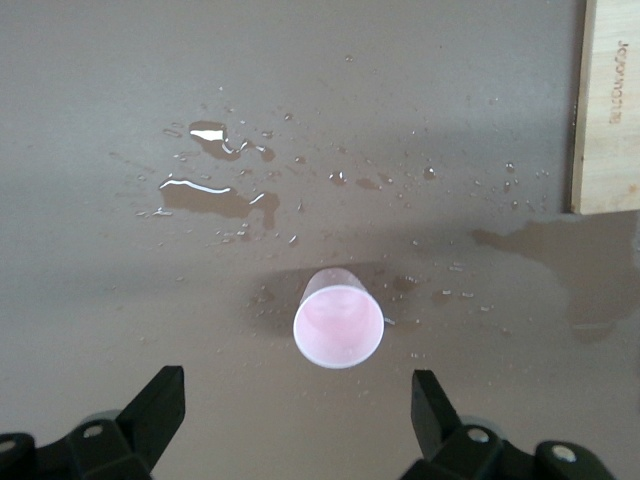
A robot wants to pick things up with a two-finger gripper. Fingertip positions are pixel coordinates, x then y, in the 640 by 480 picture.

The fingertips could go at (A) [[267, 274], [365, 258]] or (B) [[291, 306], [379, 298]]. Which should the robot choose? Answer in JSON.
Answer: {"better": "B", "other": "slips"}

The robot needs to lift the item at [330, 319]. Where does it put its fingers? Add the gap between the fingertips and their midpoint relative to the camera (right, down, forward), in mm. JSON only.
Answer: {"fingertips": [[291, 300], [377, 289]], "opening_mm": 90, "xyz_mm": [12, 52, 402]}

